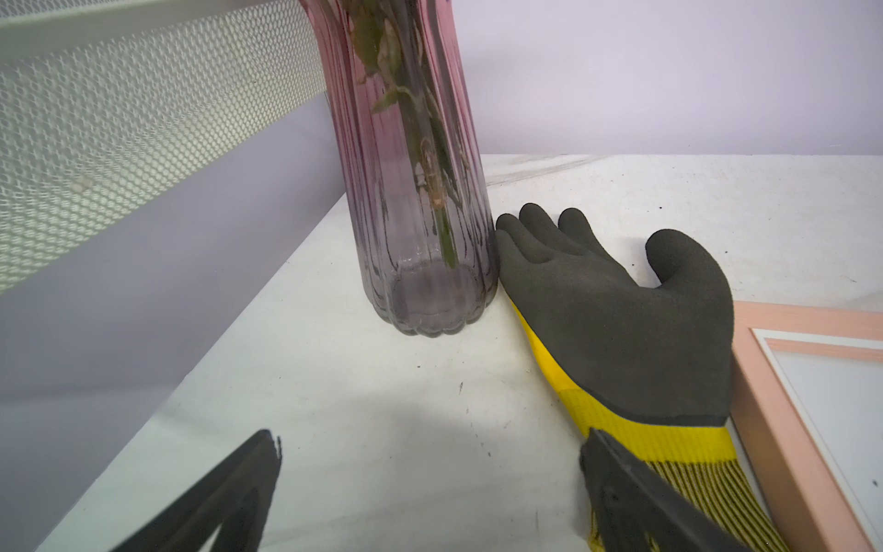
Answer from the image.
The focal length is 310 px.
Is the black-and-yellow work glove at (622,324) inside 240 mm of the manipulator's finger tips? yep
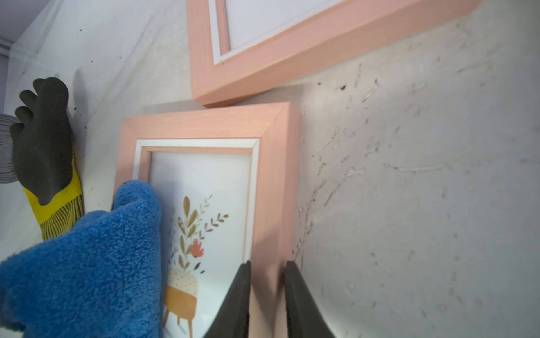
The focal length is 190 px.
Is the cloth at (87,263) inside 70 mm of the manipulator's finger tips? nope
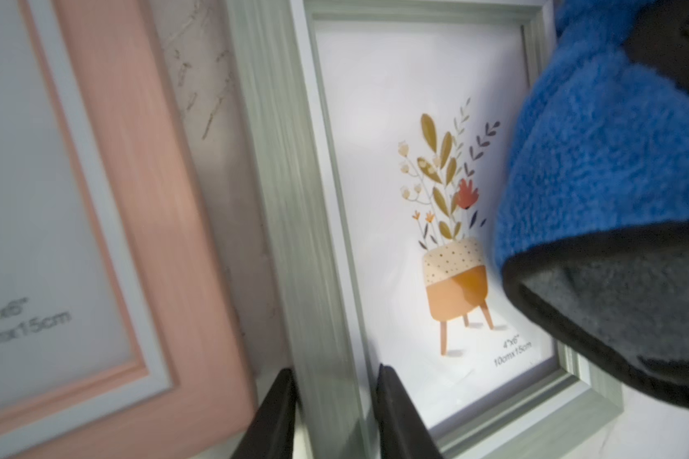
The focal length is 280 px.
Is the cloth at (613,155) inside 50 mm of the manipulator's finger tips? nope
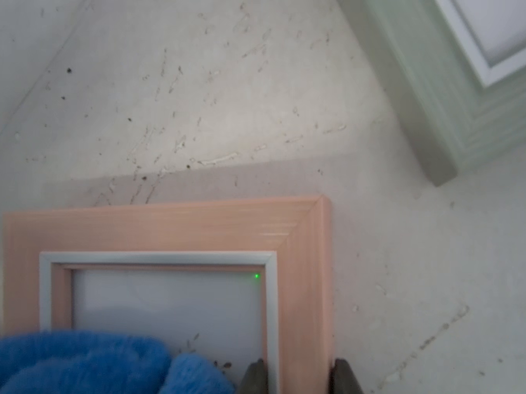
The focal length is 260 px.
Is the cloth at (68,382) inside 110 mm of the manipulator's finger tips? yep
